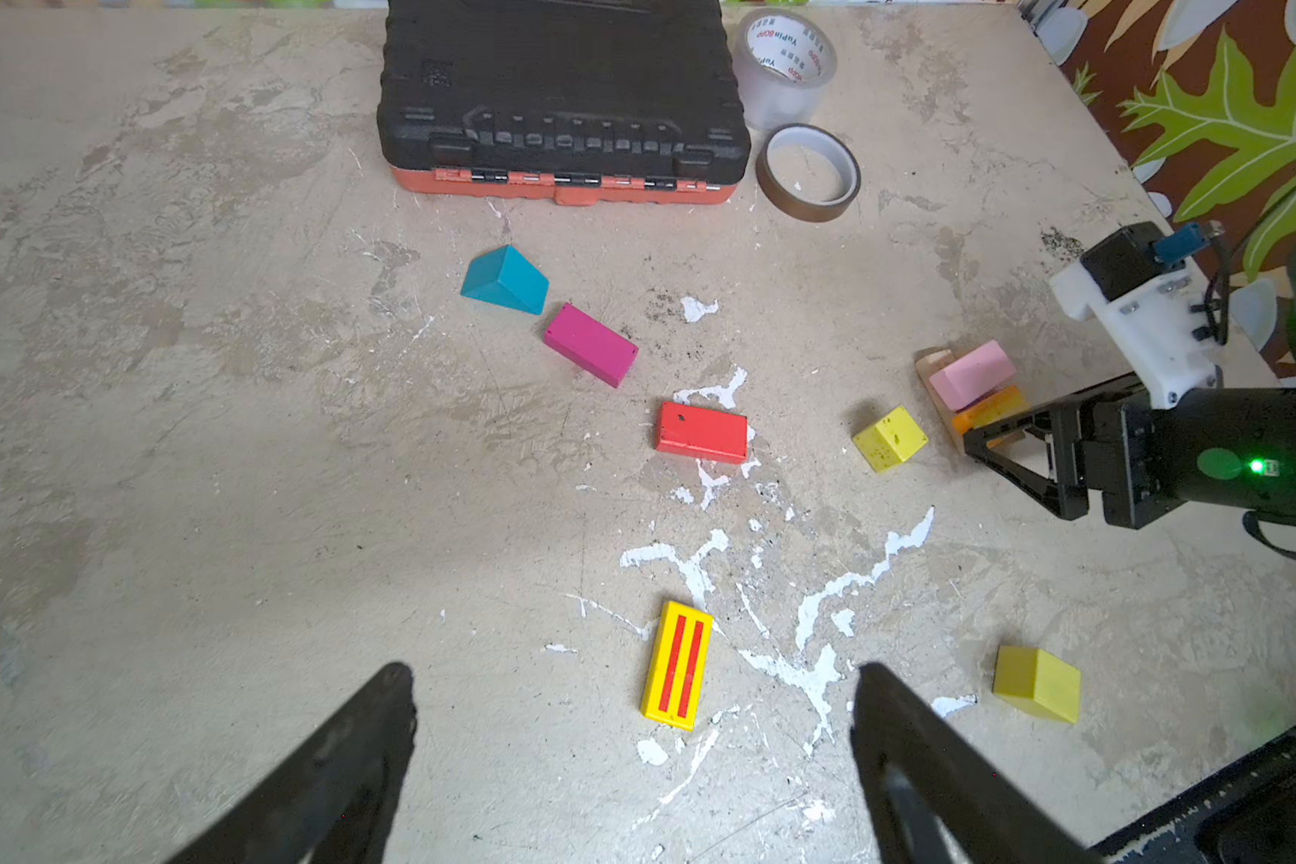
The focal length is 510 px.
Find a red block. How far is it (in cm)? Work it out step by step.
Position in the image: (694, 431)
Edge pixels: (659, 425), (747, 442)
Apparent span = √((747 - 659)² + (442 - 425)²) = 90 px
Actual span ≈ 6.0 cm
Depth = focal length × actual span / apparent span = 510 × 6.0 / 90 = 34.0 cm
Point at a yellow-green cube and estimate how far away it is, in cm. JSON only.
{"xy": [1039, 684], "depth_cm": 30.0}
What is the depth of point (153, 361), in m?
0.31
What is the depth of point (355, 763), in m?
0.07
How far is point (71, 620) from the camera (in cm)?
25.6
